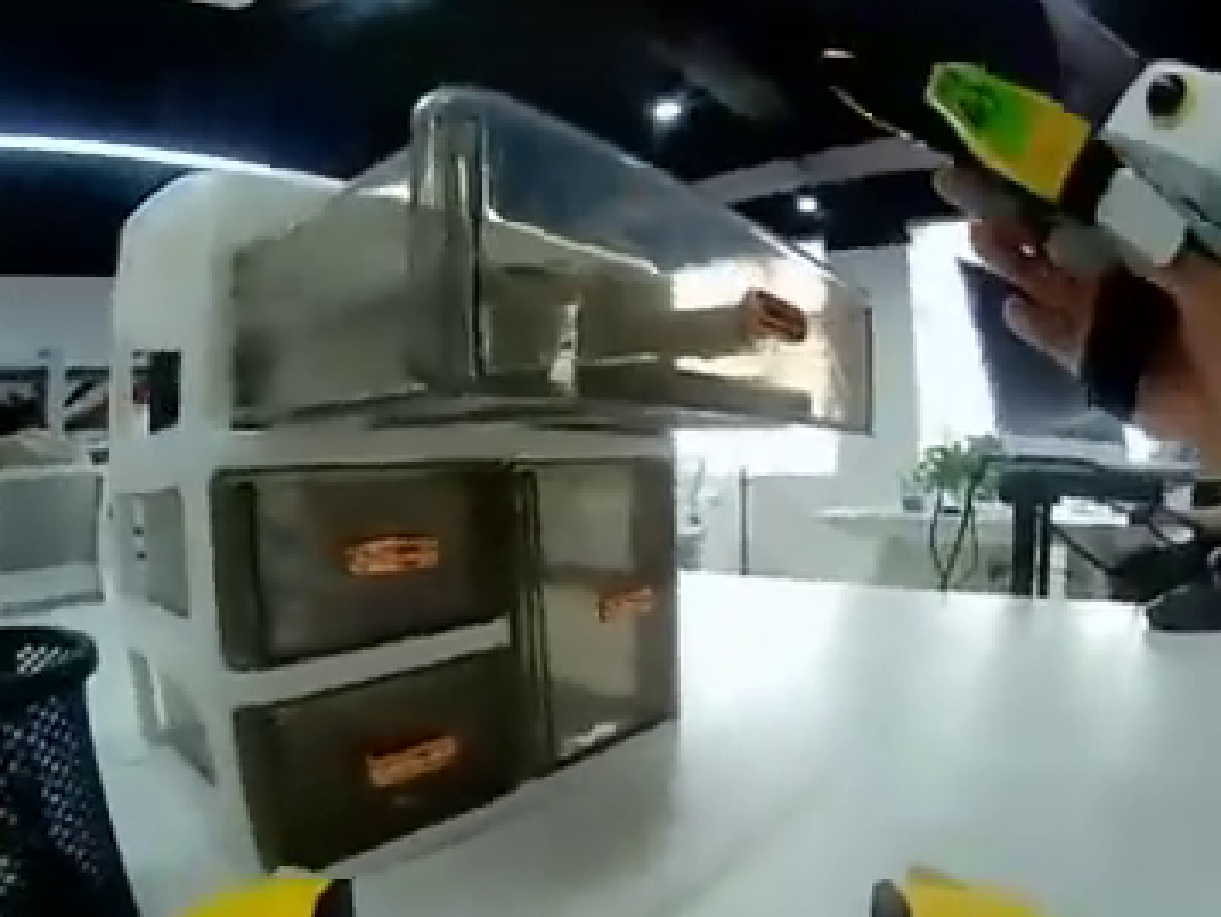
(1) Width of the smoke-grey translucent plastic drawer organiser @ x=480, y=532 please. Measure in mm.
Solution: 58 millimeters wide.
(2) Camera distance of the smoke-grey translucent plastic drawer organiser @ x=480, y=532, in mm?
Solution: It's about 259 millimeters away.
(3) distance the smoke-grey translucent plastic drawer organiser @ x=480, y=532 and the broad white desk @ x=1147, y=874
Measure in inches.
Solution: Somewhere around 10.6 inches.
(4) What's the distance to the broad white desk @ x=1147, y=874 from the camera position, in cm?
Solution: It's 17.4 centimeters away.
